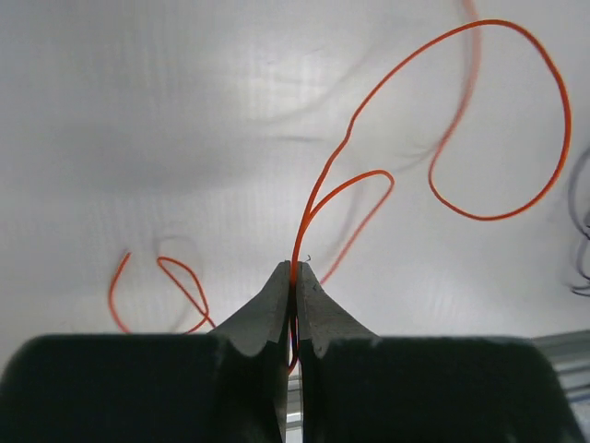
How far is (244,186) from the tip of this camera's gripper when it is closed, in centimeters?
7.1

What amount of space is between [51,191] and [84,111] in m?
0.044

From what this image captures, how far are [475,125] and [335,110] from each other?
0.095 metres

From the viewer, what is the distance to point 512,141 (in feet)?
0.780

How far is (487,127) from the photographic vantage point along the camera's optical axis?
0.228 meters

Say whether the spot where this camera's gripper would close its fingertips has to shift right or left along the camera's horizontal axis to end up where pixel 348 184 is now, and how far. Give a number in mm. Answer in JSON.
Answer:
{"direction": "right", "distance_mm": 32}

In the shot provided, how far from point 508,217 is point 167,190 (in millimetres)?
236

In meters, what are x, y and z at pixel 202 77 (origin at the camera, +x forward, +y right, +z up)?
(0.174, -0.046, 0.073)

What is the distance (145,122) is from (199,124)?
0.085 ft

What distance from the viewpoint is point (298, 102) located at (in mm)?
191

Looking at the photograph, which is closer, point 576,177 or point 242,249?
point 242,249

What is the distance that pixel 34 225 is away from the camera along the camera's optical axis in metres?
0.181

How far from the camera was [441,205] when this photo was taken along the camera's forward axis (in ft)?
0.797

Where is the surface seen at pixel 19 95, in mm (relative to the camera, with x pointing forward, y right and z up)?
(158, -123, 58)

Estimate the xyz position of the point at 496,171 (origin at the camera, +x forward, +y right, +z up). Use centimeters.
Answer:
(24.4, 13.5, 3.8)

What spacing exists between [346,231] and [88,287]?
0.508 ft

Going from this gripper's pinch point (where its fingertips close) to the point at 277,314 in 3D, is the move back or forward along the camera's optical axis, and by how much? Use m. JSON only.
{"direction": "back", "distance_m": 0.060}

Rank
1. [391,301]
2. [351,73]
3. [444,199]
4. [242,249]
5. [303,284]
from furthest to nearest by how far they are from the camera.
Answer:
[391,301], [444,199], [242,249], [351,73], [303,284]

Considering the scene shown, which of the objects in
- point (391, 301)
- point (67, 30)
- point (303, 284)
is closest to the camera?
point (303, 284)

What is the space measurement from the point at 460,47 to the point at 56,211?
235 mm

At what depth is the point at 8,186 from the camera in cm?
17.1

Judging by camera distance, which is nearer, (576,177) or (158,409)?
(158,409)

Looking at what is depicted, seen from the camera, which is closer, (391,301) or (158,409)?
(158,409)

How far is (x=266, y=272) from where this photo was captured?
22.8 centimetres

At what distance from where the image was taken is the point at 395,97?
8.03 inches

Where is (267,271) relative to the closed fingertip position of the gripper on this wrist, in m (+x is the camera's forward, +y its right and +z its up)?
(0.079, -0.017, -0.011)

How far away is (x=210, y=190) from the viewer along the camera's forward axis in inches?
7.78
